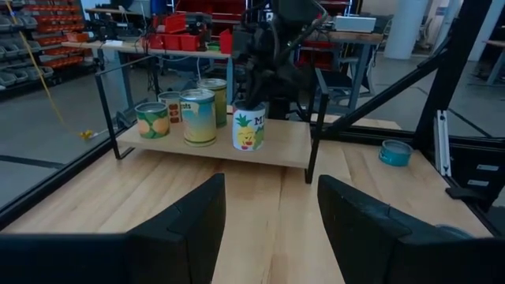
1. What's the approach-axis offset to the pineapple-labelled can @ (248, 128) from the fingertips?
around 365 mm
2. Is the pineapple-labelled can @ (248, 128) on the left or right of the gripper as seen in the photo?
left
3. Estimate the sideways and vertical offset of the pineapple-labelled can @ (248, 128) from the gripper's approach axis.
left: 21 mm, down: 80 mm
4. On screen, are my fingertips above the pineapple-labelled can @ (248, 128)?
no
